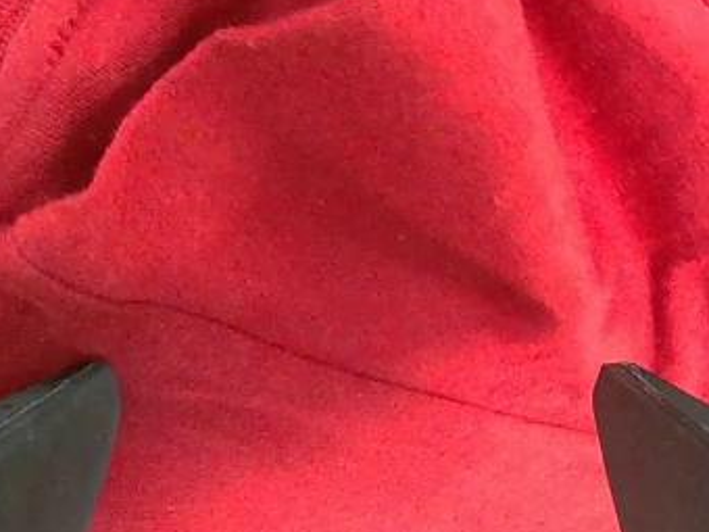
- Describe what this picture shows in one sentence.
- A close-up of rumpled red fabric with folds and a thin seam or crease line running across it, with dark gripper fingers at the lower left and lower right corners.
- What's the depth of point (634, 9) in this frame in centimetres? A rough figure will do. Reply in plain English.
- Point (634, 9) appears at a camera distance of 14 centimeters.
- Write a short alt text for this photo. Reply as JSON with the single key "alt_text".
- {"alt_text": "Close-up of wrinkled red cloth between two dark gripper fingers"}
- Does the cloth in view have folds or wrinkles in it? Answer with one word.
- Yes
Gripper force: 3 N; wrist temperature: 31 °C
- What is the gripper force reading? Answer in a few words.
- 3 N
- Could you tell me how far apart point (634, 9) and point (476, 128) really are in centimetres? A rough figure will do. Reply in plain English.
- Taking depth into account, point (634, 9) and point (476, 128) are 4 centimeters apart.
